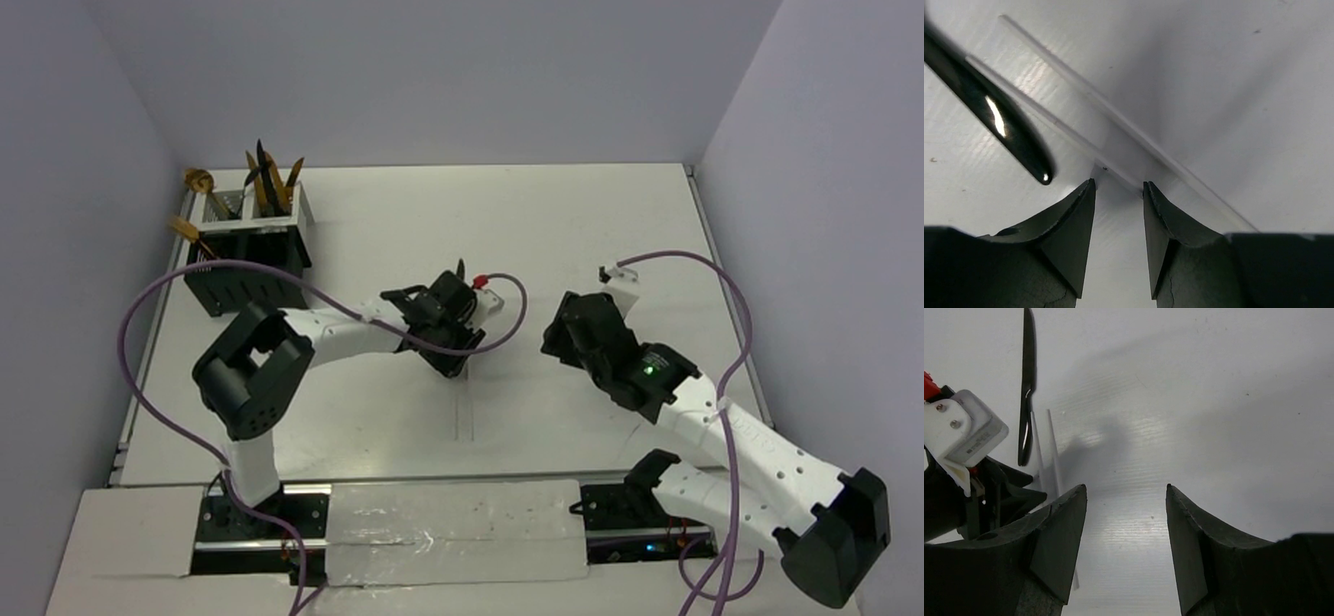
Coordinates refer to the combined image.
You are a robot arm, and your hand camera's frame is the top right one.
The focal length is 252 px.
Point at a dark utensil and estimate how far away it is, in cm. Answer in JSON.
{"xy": [994, 112], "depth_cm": 12.4}
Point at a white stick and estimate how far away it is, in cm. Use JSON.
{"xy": [1136, 131], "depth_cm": 13.8}
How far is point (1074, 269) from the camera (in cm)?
9.8
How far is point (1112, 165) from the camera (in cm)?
14.6
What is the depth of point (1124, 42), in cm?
11.9
